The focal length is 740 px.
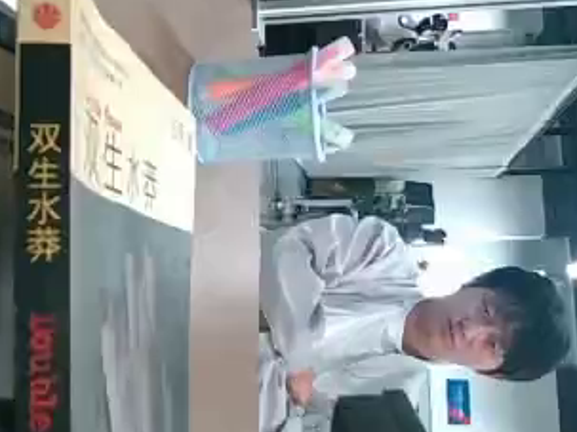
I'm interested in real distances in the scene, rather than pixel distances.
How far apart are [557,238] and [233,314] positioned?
637.9 cm

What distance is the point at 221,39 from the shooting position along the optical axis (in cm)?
68.2

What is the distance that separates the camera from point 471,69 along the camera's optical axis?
5.137 metres

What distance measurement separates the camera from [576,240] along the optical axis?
6459mm

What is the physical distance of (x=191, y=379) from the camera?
0.544 meters

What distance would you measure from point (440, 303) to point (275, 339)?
341 mm

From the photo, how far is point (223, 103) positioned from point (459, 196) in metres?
6.481

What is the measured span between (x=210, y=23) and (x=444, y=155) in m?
6.041

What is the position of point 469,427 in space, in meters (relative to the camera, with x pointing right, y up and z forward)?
(1.552, -1.825, 6.634)

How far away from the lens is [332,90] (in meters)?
0.555

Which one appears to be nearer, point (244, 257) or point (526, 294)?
point (244, 257)

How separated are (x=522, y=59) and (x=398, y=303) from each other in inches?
158.48

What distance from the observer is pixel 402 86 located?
5.453 m

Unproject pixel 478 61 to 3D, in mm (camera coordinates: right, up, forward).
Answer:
(1293, 1059, 5100)

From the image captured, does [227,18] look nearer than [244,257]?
Yes

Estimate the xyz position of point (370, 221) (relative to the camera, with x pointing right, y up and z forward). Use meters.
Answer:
(0.153, -0.009, 1.425)

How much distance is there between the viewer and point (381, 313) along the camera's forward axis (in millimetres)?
1393

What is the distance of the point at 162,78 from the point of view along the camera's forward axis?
1.596 feet

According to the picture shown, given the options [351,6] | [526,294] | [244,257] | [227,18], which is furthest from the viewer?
[526,294]

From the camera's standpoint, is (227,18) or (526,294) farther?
(526,294)

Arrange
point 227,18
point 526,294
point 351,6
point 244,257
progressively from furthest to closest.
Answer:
point 526,294 → point 351,6 → point 244,257 → point 227,18

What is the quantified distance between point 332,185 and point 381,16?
6248mm

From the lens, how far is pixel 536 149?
6.707m
